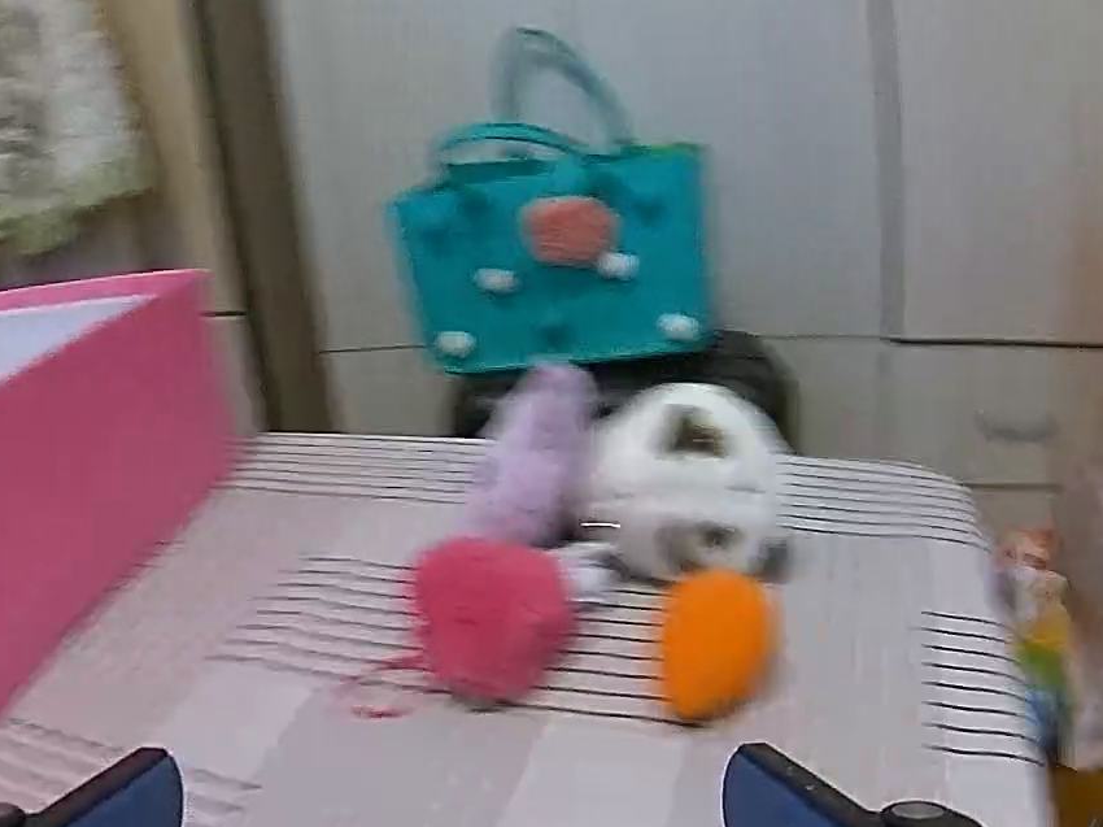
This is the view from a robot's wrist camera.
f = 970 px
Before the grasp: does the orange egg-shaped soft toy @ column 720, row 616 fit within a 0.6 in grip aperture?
nope

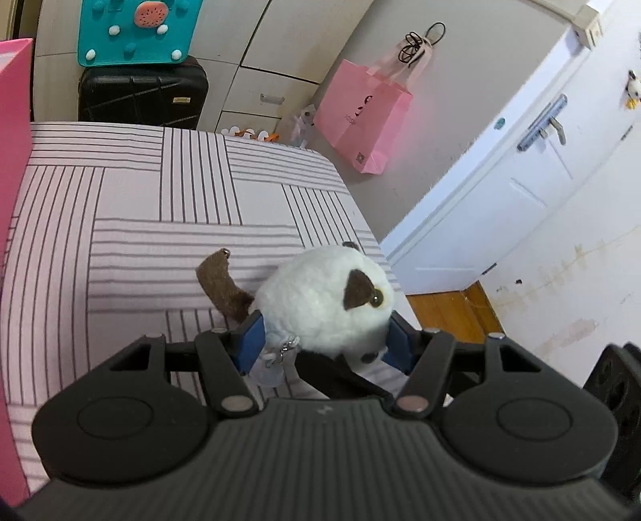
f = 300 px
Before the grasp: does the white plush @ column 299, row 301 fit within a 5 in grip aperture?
yep

